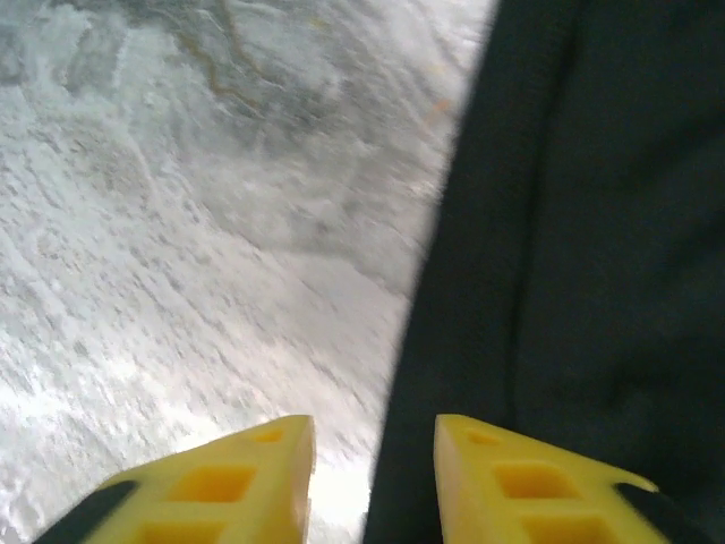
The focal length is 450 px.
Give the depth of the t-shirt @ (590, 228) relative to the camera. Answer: 5 inches
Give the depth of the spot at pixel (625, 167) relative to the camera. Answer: 5 inches
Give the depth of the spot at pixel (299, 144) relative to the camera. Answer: 5 inches
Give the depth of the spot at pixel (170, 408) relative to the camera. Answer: 5 inches
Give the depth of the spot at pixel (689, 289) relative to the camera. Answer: 5 inches
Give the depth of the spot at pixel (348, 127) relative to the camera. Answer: 5 inches
